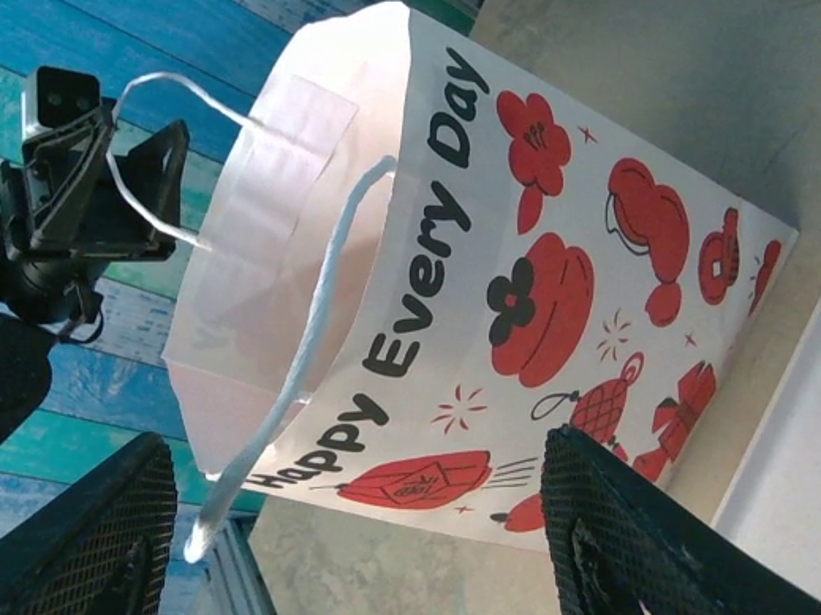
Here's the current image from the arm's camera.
How far must the jaws travel forward to reach the level of the paper bag seen at (546, 275) in cm? Digits only.
12.7
Which direction, left or right, aligns the end effector with the paper bag seen at (546, 275)?
right
